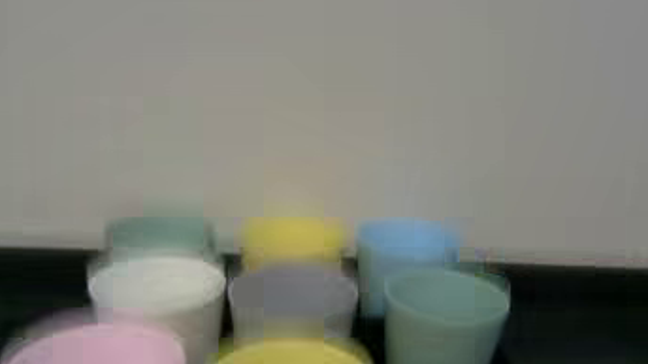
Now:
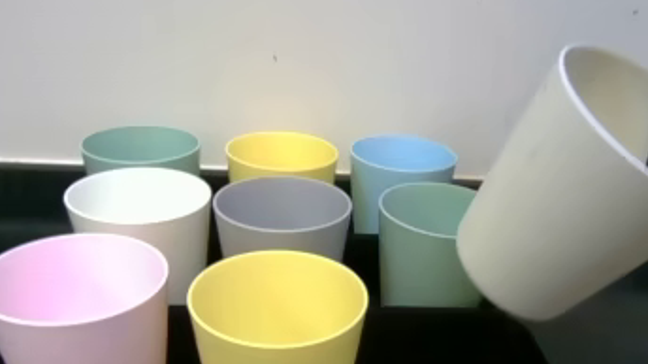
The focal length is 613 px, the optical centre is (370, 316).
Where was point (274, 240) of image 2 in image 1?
[284, 328]
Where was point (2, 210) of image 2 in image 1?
[27, 291]
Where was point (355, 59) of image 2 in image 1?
[361, 151]
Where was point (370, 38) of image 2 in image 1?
[375, 133]
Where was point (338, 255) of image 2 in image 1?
[345, 340]
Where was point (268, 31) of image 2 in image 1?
[281, 127]
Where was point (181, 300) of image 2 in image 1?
out of view
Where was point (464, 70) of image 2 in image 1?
[464, 160]
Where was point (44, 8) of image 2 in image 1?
[75, 109]
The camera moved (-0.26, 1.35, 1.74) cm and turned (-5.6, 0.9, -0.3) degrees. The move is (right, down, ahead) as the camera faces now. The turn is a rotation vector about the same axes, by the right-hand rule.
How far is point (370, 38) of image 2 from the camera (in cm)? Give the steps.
In image 1: (375, 133)
Lens distortion: small
Without the rotation = (375, 133) rotated by (5.6, -0.9, 0.3) degrees = (367, 66)
Parallax in y = 66 - 38 = 28 px
Pixels from centre = 66 - 316 = -250 px
Depth = (focal length · move down - pixels from centre · move ahead) / parallax = (613 · 1.35 - (-250) · 1.74) / 28 = (827.55 - (-435)) / 28 = 1262.55 / 28 = 45.1 cm
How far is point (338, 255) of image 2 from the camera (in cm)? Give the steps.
In image 1: (345, 340)
Lens distortion: small
Without the rotation = (345, 340) rotated by (5.6, -0.9, 0.3) degrees = (335, 280)
Parallax in y = 280 - 255 = 25 px
Pixels from centre = 280 - 316 = -36 px
Depth = (focal length · move down - pixels from centre · move ahead) / parallax = (613 · 1.35 - (-36) · 1.74) / 25 = (827.55 - (-62.64)) / 25 = 890.19 / 25 = 35.6 cm
